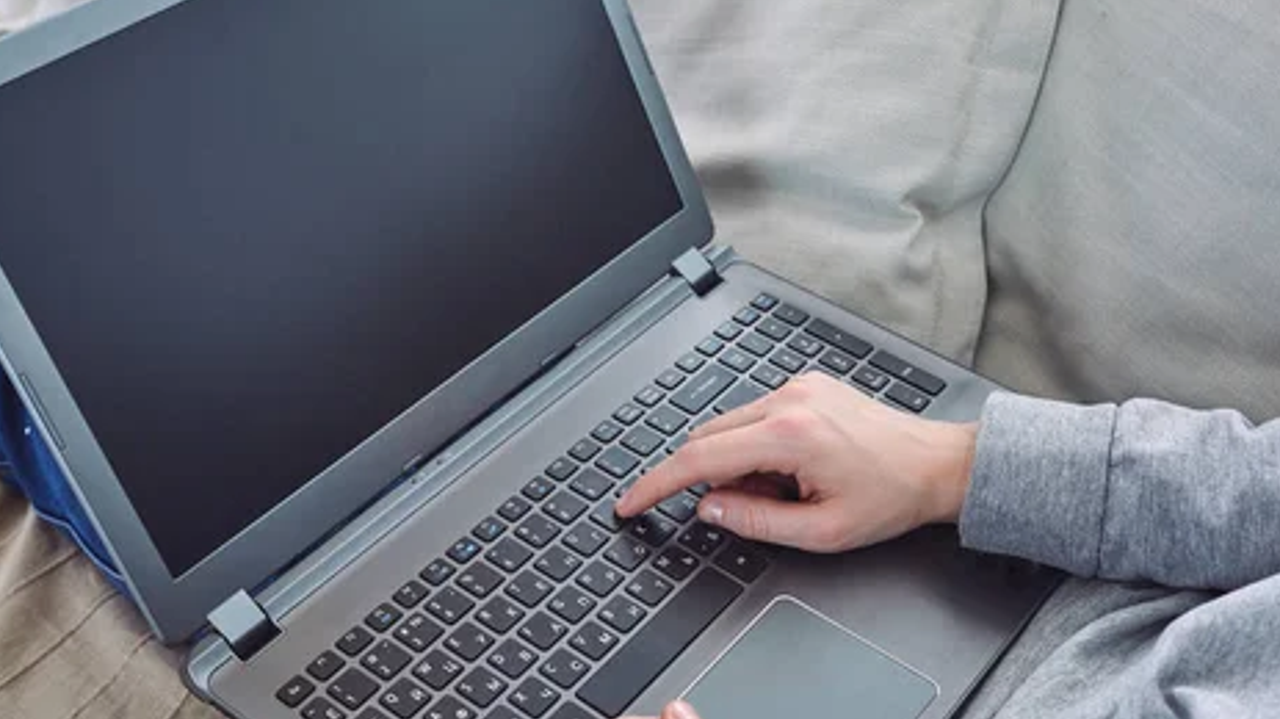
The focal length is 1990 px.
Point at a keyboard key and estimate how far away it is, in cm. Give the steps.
Location: (659, 642)
Edge pixels: (593, 706), (728, 579)
Apparent span = sqrt((728 - 593)^2 + (706 - 579)^2) = 185 px
True span: about 8.6 cm
Depth = focal length * true span / apparent span = 1990 * 8.6 / 185 = 92.5 cm
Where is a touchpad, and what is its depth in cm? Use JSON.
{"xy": [808, 714], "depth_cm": 89.6}
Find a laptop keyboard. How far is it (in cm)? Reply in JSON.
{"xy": [570, 590], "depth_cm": 93.8}
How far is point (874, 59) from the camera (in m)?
1.115
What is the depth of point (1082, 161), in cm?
109.0
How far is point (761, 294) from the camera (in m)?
1.095
